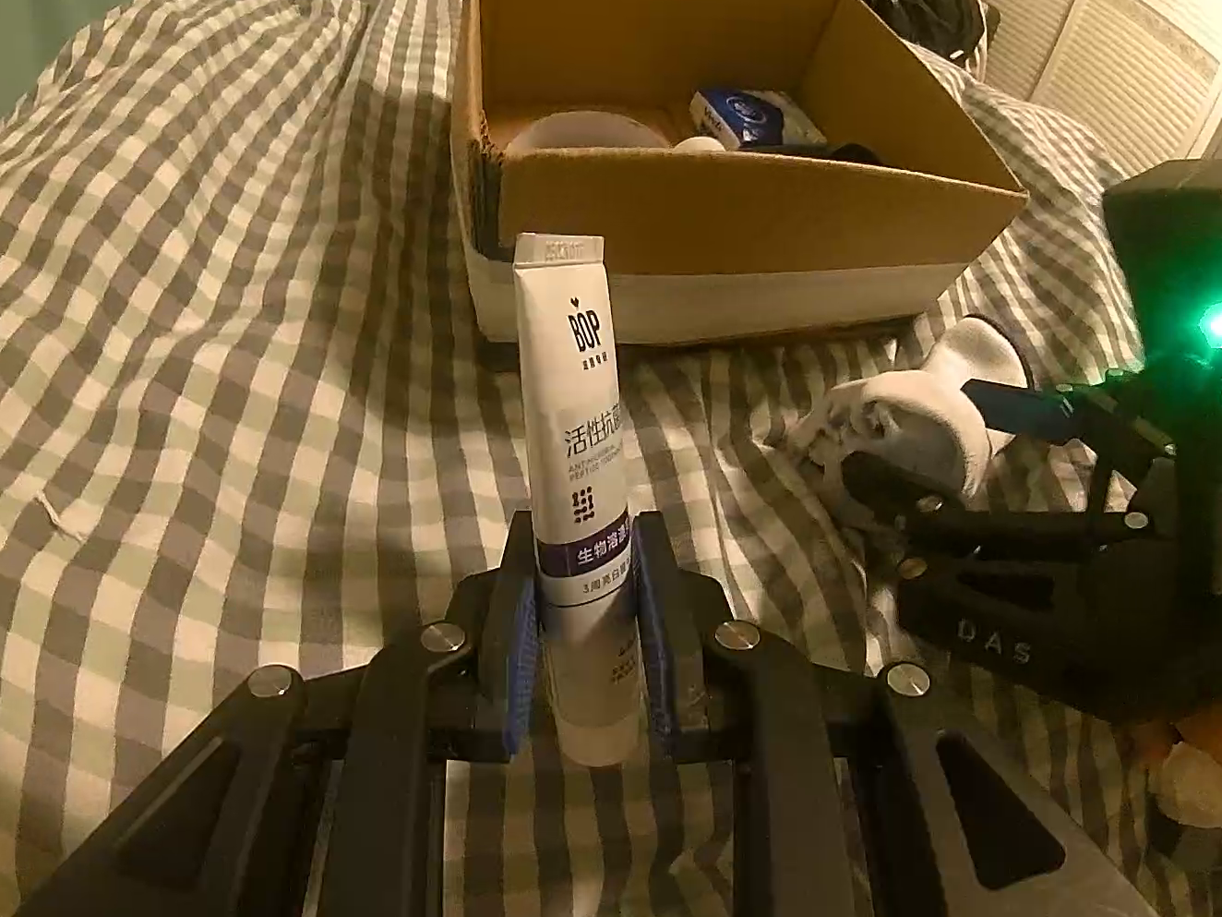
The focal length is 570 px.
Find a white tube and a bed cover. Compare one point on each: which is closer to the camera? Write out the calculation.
White tube: at (567, 339), depth ≈ 9.0 cm
Bed cover: at (192, 422), depth ≈ 12.3 cm
Compare the depths: 9.0 < 12.3
Answer: white tube
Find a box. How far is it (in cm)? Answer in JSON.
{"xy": [736, 243], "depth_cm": 16.7}
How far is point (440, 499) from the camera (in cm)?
16.4
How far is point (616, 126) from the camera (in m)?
0.258
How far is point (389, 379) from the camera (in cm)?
18.4
